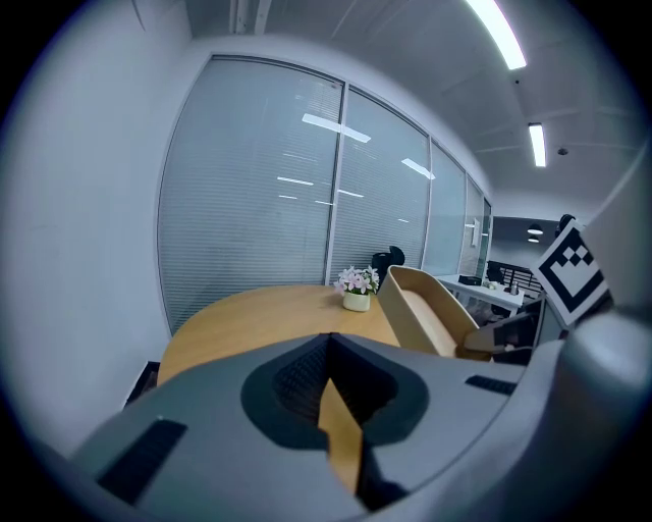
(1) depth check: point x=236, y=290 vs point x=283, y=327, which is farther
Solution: point x=236, y=290
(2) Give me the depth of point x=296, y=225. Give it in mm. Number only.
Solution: 894
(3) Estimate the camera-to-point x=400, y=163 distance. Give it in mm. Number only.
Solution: 1118
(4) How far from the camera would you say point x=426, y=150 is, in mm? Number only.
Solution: 1227
